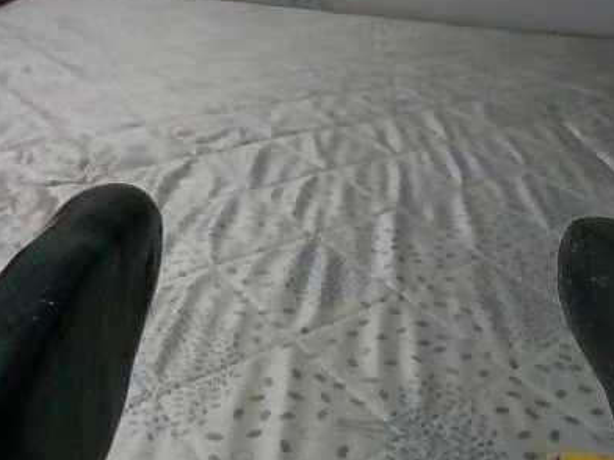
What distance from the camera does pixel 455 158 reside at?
707mm

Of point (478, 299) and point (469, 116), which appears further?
point (469, 116)

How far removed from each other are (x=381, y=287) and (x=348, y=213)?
4.38 inches

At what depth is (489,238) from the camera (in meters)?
0.56

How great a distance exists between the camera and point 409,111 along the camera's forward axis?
827 mm

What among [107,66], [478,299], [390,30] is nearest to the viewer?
[478,299]

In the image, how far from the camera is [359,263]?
509 millimetres

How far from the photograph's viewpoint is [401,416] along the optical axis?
0.37 metres

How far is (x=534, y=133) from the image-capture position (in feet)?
2.61

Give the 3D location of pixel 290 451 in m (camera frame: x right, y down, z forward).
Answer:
(-0.009, 0.117, 0.347)

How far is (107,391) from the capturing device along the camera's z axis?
8.3 cm

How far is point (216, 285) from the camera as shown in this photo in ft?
1.54

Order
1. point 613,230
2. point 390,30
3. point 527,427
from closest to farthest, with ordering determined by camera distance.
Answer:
point 613,230, point 527,427, point 390,30

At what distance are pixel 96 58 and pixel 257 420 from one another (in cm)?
71.9

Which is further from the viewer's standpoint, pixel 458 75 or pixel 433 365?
pixel 458 75

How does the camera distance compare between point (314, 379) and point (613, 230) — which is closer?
point (613, 230)

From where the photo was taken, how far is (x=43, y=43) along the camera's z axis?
38.43 inches

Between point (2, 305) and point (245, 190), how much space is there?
21.13 inches

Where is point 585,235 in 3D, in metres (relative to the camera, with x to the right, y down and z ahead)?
(0.041, 0.001, 0.093)

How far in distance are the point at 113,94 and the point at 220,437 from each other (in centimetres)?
56.4

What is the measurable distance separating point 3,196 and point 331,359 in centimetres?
33.8

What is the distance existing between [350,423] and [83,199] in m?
0.30

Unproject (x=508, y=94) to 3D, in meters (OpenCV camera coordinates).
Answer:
(0.297, -0.201, 0.919)
